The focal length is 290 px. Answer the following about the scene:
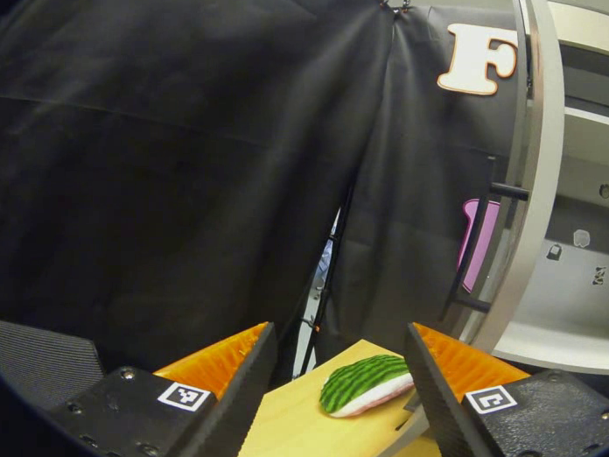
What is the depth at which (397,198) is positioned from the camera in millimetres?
749

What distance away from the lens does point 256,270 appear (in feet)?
1.88

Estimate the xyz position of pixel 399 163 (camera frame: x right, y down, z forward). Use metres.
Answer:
(0.266, -0.209, 0.738)

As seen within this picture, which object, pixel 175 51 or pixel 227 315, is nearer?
pixel 175 51

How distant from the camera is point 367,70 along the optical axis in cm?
65.2

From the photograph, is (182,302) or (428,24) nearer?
(182,302)

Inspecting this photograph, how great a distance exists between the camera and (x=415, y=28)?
0.67m

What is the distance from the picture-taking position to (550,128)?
98 millimetres

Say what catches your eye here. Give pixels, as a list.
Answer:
- wooden worktop (310, 456)

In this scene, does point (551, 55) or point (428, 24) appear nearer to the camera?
point (551, 55)

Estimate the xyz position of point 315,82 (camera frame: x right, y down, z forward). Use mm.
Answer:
(14, -354, 527)

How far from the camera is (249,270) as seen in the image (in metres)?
0.55

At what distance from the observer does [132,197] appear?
36.1 cm

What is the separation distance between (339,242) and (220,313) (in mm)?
401

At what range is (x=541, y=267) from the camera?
0.45 m

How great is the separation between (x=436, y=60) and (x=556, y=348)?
0.91 meters

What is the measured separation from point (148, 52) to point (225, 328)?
587mm

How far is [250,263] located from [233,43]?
18.46 inches
